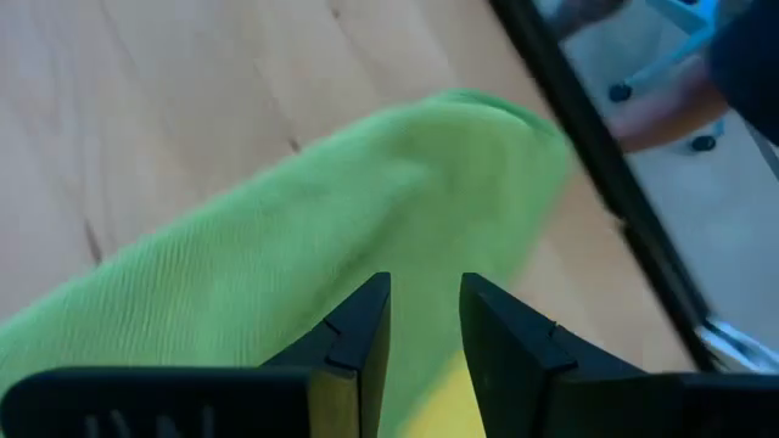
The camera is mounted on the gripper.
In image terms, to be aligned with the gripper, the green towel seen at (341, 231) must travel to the right.
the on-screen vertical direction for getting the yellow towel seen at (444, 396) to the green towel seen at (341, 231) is up
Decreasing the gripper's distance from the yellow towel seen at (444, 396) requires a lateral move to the right.
